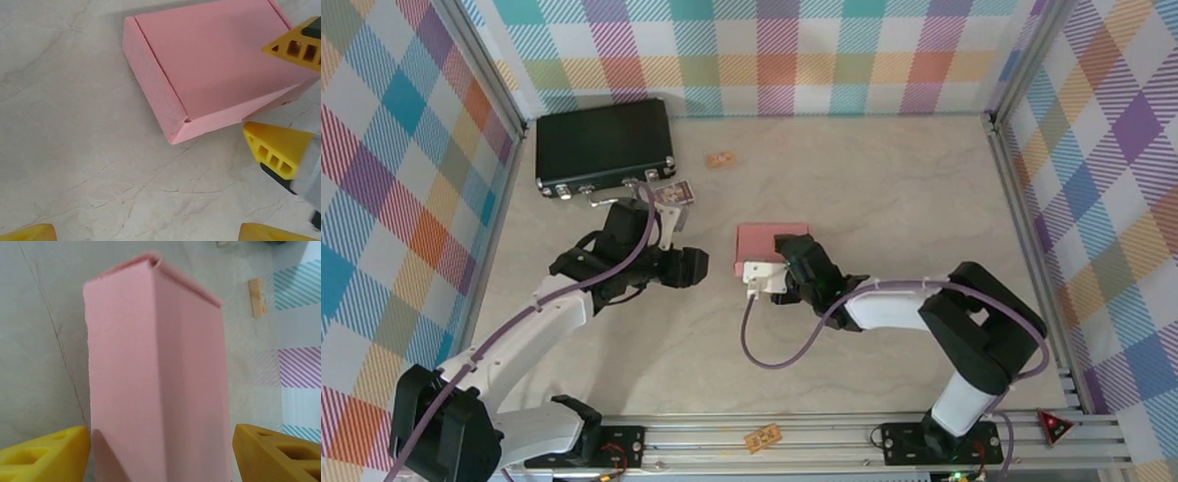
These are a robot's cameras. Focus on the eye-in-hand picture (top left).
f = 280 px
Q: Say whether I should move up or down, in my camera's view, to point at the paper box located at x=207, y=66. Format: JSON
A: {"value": "up"}
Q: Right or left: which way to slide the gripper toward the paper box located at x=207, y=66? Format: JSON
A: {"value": "right"}
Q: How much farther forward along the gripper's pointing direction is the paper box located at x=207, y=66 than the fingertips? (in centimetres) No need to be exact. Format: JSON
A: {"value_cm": 16}
